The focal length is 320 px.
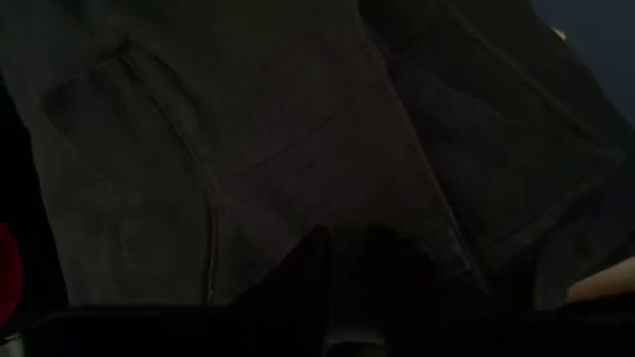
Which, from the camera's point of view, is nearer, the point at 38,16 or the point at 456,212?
the point at 456,212

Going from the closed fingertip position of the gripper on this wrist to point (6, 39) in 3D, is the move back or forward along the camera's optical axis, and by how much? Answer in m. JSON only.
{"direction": "forward", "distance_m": 0.030}

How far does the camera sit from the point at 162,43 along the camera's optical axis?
12.0 cm

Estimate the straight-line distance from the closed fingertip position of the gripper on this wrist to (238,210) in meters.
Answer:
0.040

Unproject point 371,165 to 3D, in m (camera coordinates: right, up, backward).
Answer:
(0.016, 0.005, -0.100)

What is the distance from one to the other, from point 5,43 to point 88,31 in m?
0.043

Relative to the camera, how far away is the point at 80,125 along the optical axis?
128 millimetres

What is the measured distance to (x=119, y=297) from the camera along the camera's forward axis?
0.127m

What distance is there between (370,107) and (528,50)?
4.7 centimetres

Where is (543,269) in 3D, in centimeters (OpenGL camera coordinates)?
(6.5, -2.6, -9.3)

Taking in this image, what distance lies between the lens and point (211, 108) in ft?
0.379

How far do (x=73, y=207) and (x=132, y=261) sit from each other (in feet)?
0.114

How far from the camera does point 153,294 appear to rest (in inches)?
4.84

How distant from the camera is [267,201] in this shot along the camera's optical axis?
0.110 metres

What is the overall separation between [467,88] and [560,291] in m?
0.065

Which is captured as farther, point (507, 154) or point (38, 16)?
point (38, 16)

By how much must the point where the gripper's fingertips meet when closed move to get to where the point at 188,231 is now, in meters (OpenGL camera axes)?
(-0.060, -0.001, -0.010)

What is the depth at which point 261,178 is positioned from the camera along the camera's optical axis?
0.110 meters

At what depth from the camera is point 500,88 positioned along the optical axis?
9.4cm

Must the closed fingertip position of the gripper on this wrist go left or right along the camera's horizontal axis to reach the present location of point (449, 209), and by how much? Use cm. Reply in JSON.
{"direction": "right", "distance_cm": 2.8}

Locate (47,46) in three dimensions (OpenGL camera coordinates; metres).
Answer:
(-0.116, 0.057, -0.135)

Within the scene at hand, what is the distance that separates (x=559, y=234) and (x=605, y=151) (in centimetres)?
2.6

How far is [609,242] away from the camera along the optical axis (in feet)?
0.297

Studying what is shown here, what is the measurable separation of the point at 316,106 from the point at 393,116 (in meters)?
0.025
